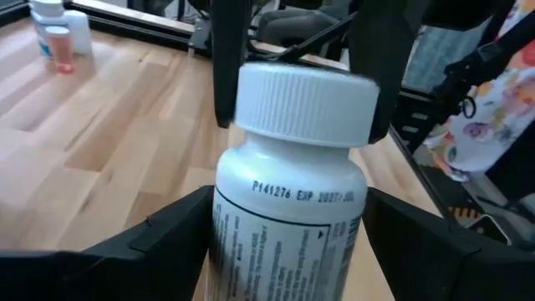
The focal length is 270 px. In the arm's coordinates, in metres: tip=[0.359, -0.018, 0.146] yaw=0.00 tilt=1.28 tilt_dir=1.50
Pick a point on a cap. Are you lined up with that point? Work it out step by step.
Cap: at (303, 104)
Going straight down, the gripper lands at: (294, 199)
Gap right in the image ≈ -0.012 m (measured in the arm's xy plane; from this camera angle, the point appears right of the landing spot)
Gap up in the image ≈ -0.008 m (measured in the arm's xy plane; from this camera angle, the point appears above the landing spot)
Image right, in the arm's axes = (cos(yaw), sin(yaw)) = (cos(0.00), sin(0.00)) = (1.000, 0.000)
Image up, in the arm's axes = (-sin(yaw), cos(yaw)) = (0.000, 1.000)
Move = gap right × image right + gap up × image up = -0.012 × (1.000, 0.000) + (-0.008) × (0.000, 1.000) = (-0.012, -0.008) m
New position = tip + move = (0.359, -0.018) + (-0.012, -0.008) = (0.347, -0.026) m
Distance to move = √((-0.012)² + (-0.008)²) = 0.014 m
Lined up (within 0.02 m)? 0.014 < 0.02, so yes
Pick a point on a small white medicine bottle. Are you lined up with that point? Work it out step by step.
Small white medicine bottle: at (290, 195)
Going straight down, the gripper lands at: (294, 199)
Gap right in the image ≈ -0.010 m
Gap up in the image ≈ -0.023 m
Image right, in the arm's axes = (cos(yaw), sin(yaw)) = (cos(0.00), sin(0.00)) = (1.000, 0.000)
Image up, in the arm's axes = (-sin(yaw), cos(yaw)) = (0.000, 1.000)
Move = gap right × image right + gap up × image up = -0.010 × (1.000, 0.000) + (-0.023) × (0.000, 1.000) = (-0.010, -0.023) m
New position = tip + move = (0.359, -0.018) + (-0.010, -0.023) = (0.349, -0.041) m
Distance to move = √((-0.010)² + (-0.023)²) = 0.025 m
Lined up (within 0.02 m)? 0.025 ≥ 0.02, so no
